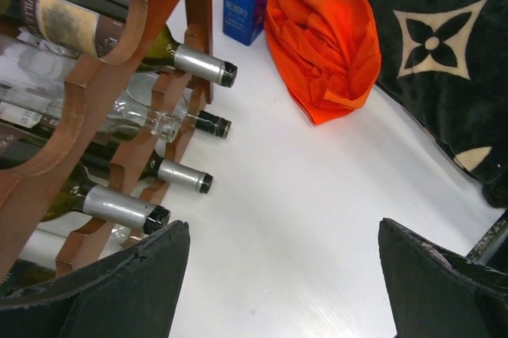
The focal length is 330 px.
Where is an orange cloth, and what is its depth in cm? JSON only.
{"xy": [321, 31], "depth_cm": 56.3}
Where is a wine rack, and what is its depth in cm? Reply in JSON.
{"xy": [4, 211], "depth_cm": 18.1}
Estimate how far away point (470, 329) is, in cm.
7.5
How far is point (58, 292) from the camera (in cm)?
7.2
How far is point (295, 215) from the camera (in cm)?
48.4
